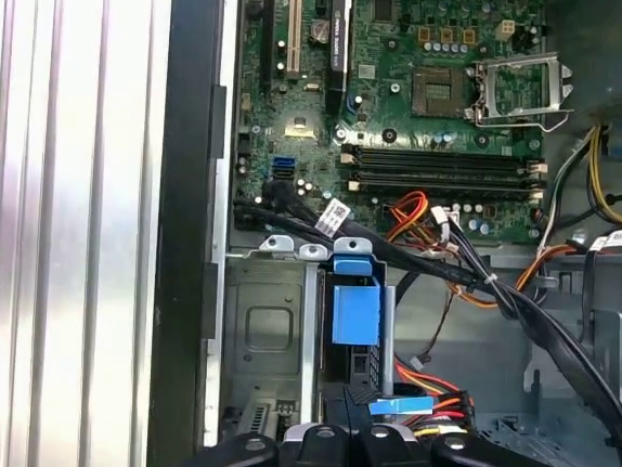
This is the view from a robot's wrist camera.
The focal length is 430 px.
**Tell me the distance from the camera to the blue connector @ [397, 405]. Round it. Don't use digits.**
Nineteen centimetres.

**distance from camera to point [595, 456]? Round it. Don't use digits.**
Twenty-seven centimetres.

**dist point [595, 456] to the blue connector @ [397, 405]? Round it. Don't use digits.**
Eighteen centimetres.

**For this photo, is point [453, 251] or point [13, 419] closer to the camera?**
Point [453, 251].

